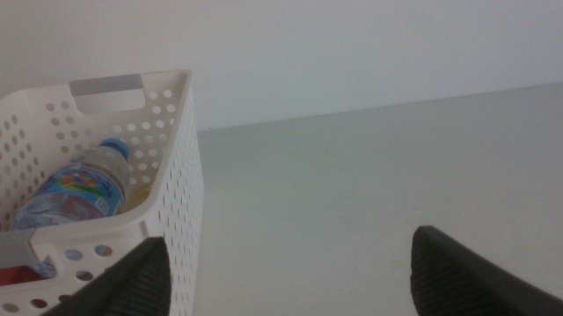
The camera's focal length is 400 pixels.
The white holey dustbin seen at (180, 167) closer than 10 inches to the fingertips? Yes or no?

yes

